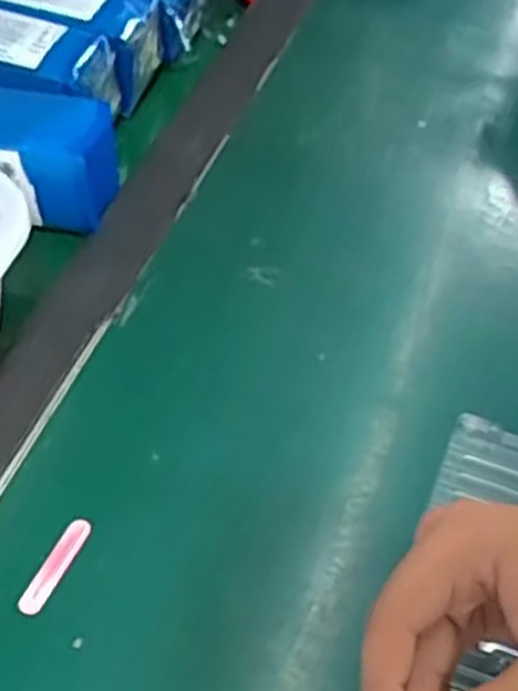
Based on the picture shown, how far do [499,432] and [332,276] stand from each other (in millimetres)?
152

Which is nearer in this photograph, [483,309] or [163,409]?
[163,409]

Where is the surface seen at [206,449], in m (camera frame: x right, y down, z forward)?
(-0.027, 0.055, 0.446)

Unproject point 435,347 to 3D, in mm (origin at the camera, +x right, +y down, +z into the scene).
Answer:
(104, 2, 502)

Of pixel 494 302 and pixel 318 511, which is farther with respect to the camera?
pixel 494 302

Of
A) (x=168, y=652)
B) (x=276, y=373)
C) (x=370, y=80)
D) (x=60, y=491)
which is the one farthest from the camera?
(x=370, y=80)

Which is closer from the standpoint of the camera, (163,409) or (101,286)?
(163,409)

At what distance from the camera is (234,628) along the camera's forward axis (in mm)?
377

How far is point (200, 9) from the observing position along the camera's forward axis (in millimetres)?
694

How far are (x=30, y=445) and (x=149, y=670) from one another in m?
0.137

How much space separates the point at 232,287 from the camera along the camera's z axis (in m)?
0.529

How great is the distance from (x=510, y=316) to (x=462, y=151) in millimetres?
163

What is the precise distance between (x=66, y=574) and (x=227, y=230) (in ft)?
0.824

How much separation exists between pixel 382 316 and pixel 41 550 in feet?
0.791

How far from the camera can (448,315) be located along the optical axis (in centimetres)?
51.8

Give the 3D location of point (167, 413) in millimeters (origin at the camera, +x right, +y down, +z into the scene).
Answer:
(-48, 37, 457)

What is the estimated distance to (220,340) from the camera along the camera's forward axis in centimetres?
50.0

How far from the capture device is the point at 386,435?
45.2 centimetres

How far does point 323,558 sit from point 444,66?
18.32 inches

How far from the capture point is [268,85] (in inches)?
26.62

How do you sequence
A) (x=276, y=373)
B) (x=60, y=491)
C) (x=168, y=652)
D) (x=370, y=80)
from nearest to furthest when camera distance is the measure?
(x=168, y=652) < (x=60, y=491) < (x=276, y=373) < (x=370, y=80)

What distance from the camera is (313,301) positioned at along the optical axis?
52.4 cm

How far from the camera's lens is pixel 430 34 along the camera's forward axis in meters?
0.736
